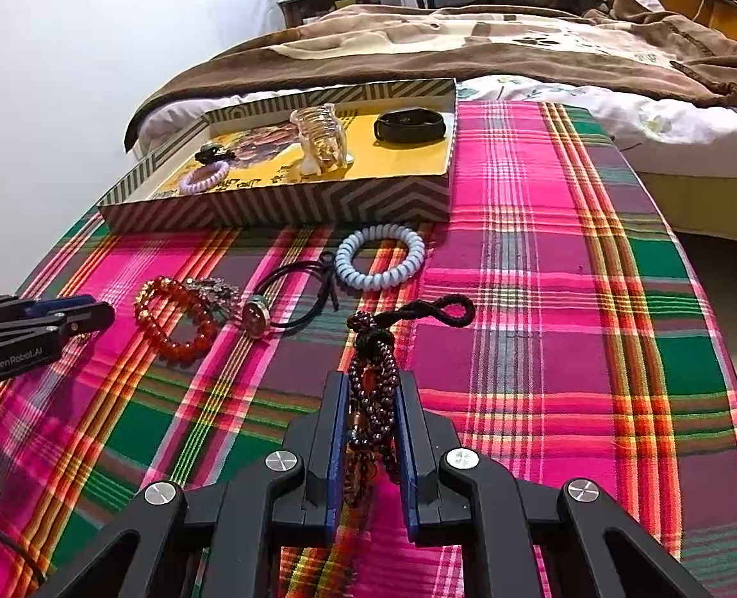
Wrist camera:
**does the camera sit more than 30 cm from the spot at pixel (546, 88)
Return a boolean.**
true

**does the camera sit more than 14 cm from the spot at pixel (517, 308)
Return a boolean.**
true

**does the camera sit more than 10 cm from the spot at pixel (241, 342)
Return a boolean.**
true

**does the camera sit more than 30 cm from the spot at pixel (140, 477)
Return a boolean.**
false

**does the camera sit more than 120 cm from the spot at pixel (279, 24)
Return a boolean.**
true

